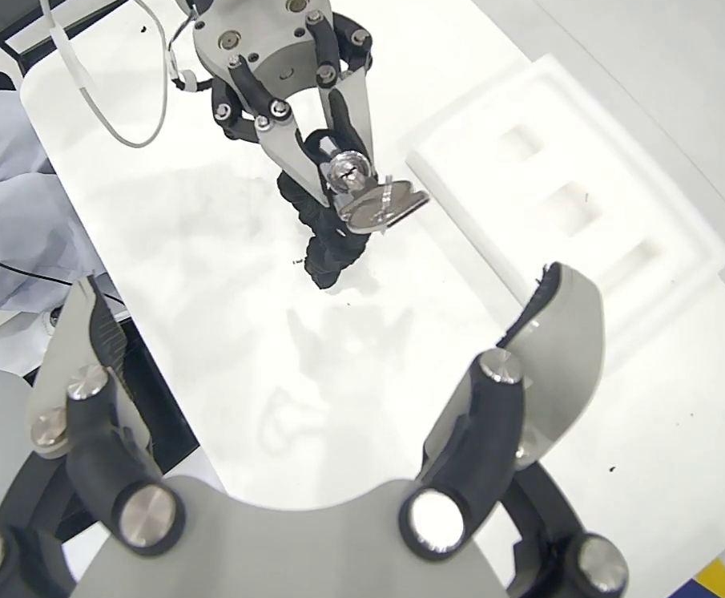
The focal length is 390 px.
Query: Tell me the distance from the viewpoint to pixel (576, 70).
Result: Roughly 114.4 centimeters from the viewpoint.
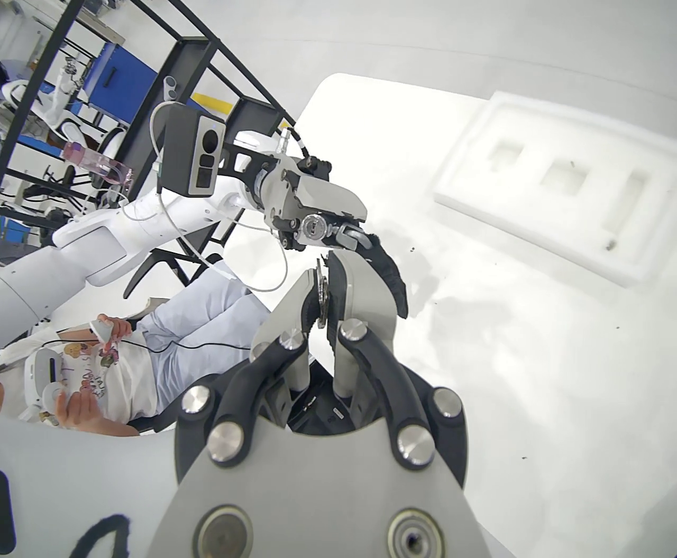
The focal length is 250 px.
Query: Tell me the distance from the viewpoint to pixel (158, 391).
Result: Roughly 73.6 centimeters from the viewpoint.
